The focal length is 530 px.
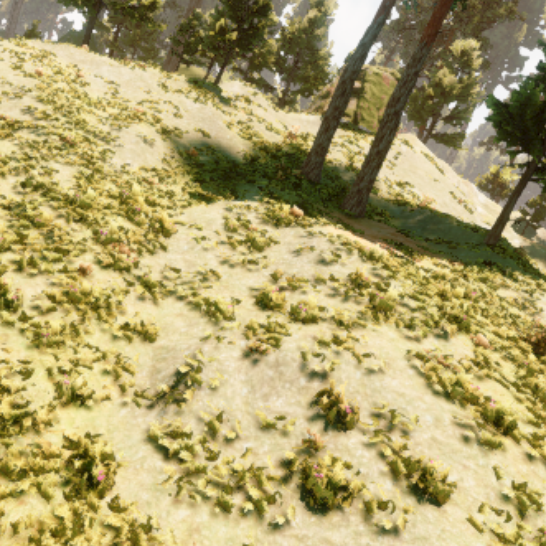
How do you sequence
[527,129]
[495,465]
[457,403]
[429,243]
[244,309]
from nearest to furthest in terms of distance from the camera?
[495,465] → [457,403] → [244,309] → [527,129] → [429,243]

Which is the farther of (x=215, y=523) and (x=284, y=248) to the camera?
(x=284, y=248)

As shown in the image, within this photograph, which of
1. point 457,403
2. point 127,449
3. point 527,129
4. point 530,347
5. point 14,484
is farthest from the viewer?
point 527,129

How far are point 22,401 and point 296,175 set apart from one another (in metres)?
13.5

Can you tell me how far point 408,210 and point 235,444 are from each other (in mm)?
16140

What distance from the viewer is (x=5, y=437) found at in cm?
733

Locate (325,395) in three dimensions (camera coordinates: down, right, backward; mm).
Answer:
(1961, 793, -8848)

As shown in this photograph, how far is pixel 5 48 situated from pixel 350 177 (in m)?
15.3

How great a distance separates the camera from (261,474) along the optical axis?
7845mm

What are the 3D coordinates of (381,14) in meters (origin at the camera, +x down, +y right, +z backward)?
(-9.36, 3.78, -19.51)

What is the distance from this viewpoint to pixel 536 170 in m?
18.3

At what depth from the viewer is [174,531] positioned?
273 inches

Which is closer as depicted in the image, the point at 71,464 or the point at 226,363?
the point at 71,464

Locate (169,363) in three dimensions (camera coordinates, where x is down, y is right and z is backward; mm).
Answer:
(1619, -1913, -9393)

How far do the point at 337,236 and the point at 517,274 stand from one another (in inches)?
262

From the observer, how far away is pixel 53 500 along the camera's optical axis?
679cm

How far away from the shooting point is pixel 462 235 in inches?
777

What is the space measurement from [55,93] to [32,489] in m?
15.0

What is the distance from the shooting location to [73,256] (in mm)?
10987

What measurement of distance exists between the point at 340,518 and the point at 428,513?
121 centimetres

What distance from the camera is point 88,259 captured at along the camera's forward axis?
11105mm

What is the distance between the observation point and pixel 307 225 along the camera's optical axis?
48.0 ft

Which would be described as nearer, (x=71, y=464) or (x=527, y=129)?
(x=71, y=464)
